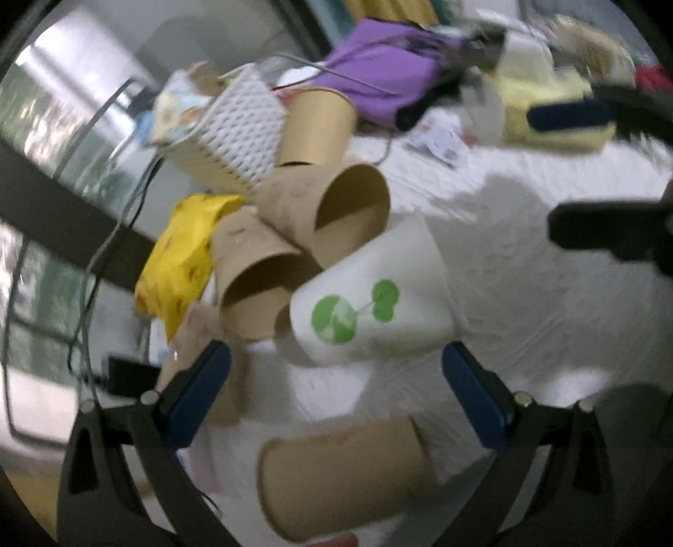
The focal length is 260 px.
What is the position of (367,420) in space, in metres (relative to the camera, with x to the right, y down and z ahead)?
(0.021, 0.095, 0.146)

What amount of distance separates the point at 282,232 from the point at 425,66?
0.239 meters

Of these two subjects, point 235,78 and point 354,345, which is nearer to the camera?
point 354,345

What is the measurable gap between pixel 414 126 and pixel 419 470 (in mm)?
259

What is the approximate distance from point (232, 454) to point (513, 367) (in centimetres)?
22.9

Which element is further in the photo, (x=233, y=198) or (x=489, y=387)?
(x=233, y=198)

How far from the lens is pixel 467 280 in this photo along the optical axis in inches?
5.99

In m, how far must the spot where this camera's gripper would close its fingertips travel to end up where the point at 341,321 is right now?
0.018

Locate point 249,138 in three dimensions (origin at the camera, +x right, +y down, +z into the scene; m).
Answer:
(-0.075, -0.118, 0.196)

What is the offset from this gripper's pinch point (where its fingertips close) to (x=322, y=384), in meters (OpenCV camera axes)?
(-0.008, 0.043, 0.036)

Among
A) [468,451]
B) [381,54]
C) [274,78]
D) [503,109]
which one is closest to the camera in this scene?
[468,451]

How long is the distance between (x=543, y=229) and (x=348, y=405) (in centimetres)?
18.4

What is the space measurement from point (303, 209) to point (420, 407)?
0.453ft

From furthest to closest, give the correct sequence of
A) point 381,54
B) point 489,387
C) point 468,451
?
point 381,54 > point 468,451 > point 489,387

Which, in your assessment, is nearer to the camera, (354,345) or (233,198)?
(354,345)

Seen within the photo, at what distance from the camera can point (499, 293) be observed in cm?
14.0

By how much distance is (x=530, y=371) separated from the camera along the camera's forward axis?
115 mm

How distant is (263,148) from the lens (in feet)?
0.696

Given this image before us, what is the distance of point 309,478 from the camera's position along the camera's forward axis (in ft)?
0.302

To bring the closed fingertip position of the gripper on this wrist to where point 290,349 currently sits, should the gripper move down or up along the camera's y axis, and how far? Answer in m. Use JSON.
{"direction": "down", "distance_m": 0.023}

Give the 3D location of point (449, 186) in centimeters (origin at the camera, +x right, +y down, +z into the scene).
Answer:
(8.9, -6.7, 17.8)

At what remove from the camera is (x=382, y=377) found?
154 millimetres

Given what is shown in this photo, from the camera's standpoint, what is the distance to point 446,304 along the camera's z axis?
9.7 cm

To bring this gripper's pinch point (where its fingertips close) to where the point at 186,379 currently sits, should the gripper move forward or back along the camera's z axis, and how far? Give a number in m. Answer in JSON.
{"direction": "back", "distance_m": 0.056}

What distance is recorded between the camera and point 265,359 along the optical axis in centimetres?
19.0

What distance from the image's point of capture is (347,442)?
106 mm

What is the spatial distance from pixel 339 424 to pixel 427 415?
58 mm
